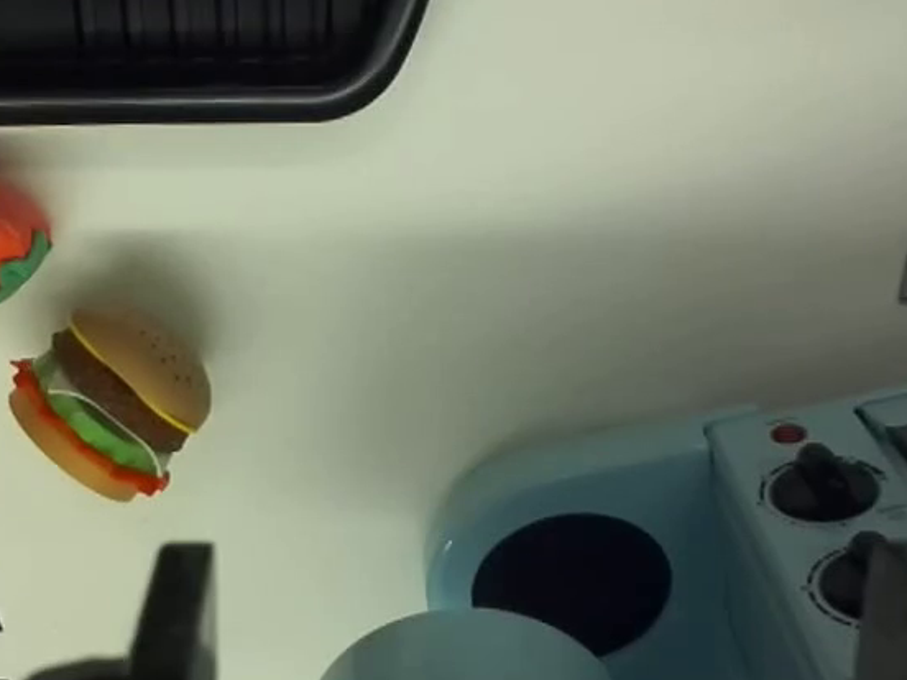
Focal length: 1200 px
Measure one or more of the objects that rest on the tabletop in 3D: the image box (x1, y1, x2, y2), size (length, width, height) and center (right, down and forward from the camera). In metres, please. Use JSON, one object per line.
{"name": "toy hamburger", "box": [10, 310, 210, 501], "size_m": [0.069, 0.056, 0.080], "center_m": [-0.133, 0.010, 0.475]}

